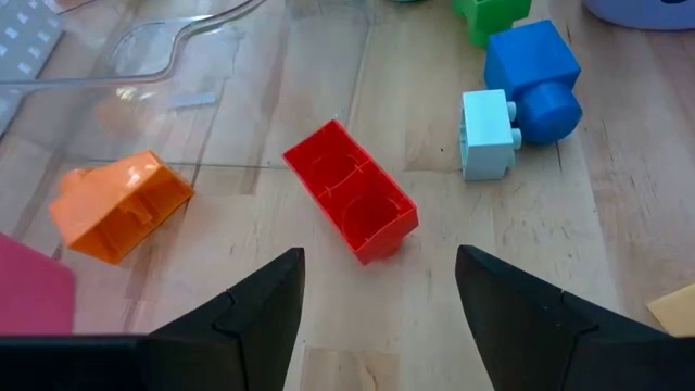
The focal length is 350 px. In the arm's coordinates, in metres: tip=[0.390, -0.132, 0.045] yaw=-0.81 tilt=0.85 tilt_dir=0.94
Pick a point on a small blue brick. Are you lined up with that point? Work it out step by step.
Small blue brick: pixel (532, 65)
Where the gripper would land if lowered vertically: (397, 300)
Gap right in the picture: about 0.073 m
Gap up in the picture: about 0.102 m
Picture right, in the arm's axes = (cos(yaw), sin(yaw)) = (cos(-0.81), sin(-0.81)) = (0.689, -0.724)
Picture up, in the arm's axes = (-sin(yaw), cos(yaw)) = (0.724, 0.689)
Move = gap right * picture right + gap up * picture up = 0.073 * (0.689, -0.724) + 0.102 * (0.724, 0.689) = (0.124, 0.017) m
New position = tip + move = (0.390, -0.132) + (0.124, 0.017) = (0.514, -0.115) m
Length of the move = sqrt(0.124^2 + 0.017^2) = 0.125 m
Lined up (within 0.02 m)? 0.125 >= 0.02, so no
